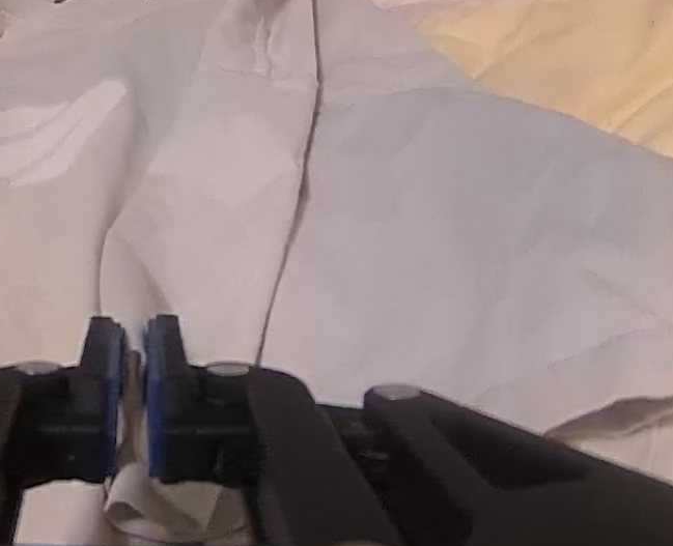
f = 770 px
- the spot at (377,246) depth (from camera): 22.2 cm
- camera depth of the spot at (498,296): 19.2 cm
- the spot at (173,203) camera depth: 26.2 cm
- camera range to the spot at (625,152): 21.0 cm
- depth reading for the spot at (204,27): 38.3 cm
